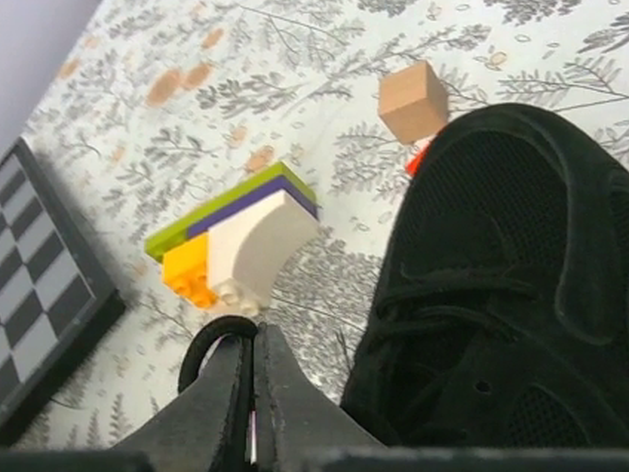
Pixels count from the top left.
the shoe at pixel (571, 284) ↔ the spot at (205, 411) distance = 113 mm
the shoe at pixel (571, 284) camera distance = 170 mm
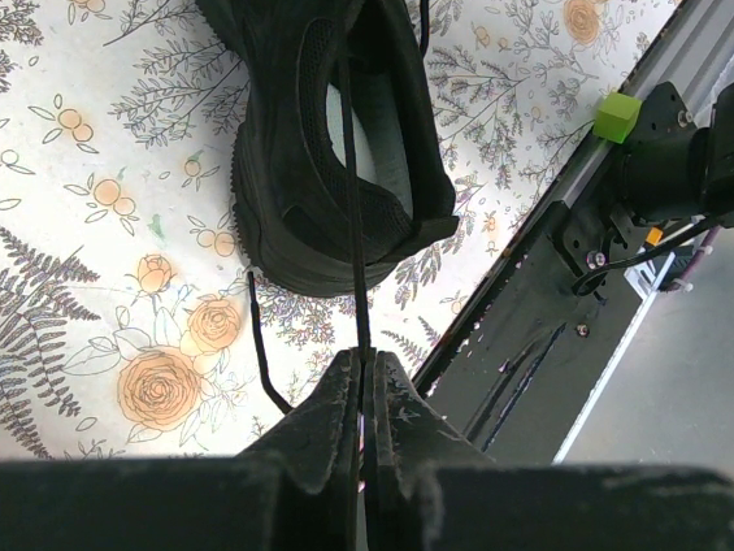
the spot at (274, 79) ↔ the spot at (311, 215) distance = 59 mm
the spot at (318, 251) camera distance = 263 mm
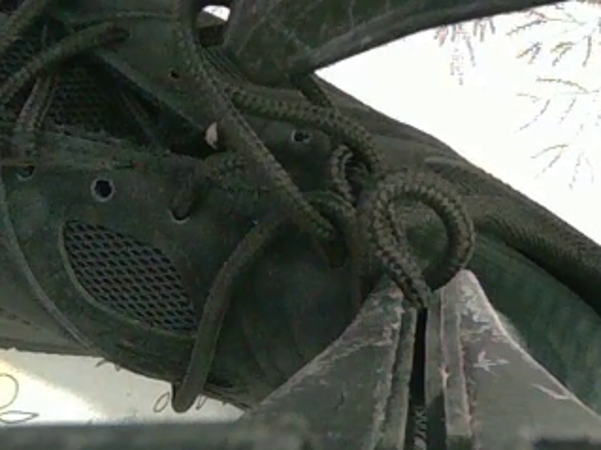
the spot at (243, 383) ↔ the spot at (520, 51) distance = 200 mm
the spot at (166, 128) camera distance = 167 mm
